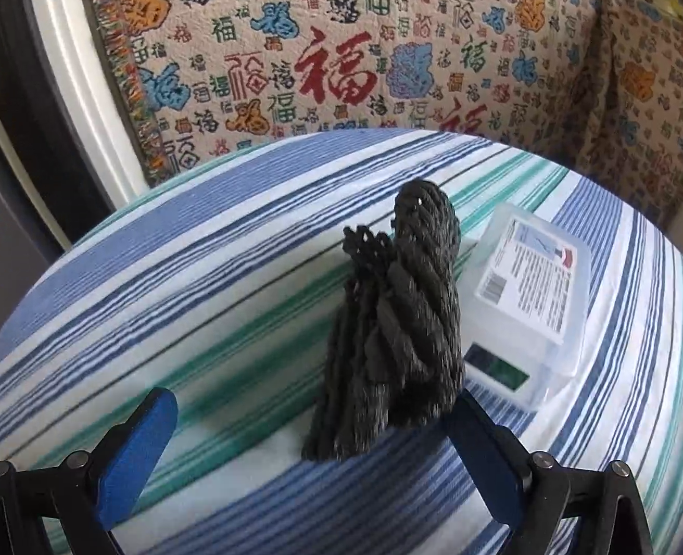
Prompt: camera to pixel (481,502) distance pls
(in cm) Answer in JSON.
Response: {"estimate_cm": 8.6}

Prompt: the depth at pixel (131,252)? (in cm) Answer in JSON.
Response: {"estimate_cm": 17.3}

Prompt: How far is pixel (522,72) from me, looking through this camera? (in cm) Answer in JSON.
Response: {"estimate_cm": 45.6}

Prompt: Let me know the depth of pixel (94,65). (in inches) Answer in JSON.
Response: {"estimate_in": 9.4}

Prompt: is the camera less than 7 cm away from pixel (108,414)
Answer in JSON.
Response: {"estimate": false}

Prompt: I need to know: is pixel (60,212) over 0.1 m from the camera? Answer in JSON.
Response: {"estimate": true}

